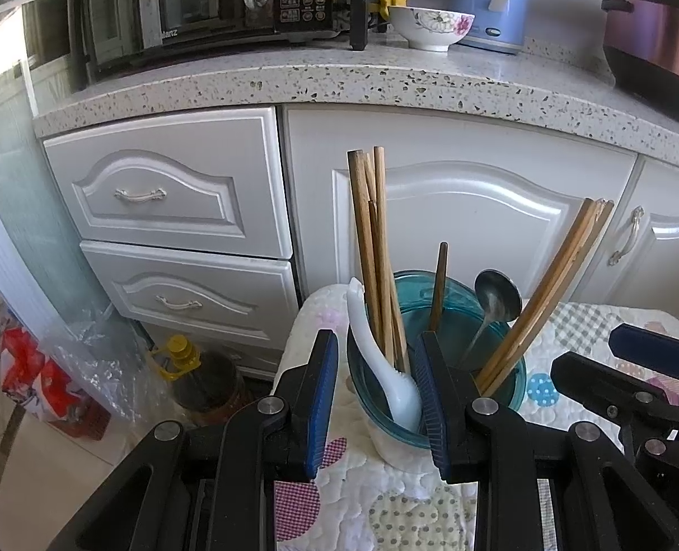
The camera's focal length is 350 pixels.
Operator: Please compute the straight-line distance between point column 456, row 101 and point column 164, row 227. Report lengths in centimetres. Tell me briefly.
Robot: I'd say 43.6 centimetres.
Operator: Which is at less depth: point column 456, row 101 or point column 415, row 493? Tell me briefly.
Robot: point column 415, row 493
Operator: Estimate how far from the lens point column 123, row 423 is. Report lengths in centimetres. Tell me briefly.
Robot: Roughly 47.1 centimetres.
Operator: When you look at this picture and think about how far things are from the camera, which would you say is nearer, point column 499, row 372 or point column 164, row 227? Tell me briefly.
Robot: Point column 499, row 372 sits closer.
Operator: Can you see whether point column 642, row 194 or point column 477, row 57 is farther from the camera? Tell me briefly.
Robot: That's point column 477, row 57.
